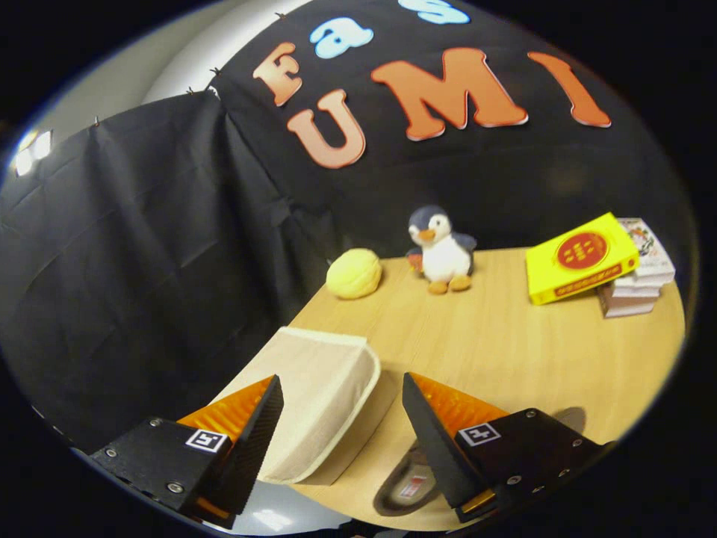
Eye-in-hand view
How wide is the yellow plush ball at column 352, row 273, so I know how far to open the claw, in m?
0.147 m
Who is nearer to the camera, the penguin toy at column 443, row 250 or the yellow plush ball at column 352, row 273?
the penguin toy
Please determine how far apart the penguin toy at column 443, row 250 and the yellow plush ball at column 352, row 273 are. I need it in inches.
9.8 in
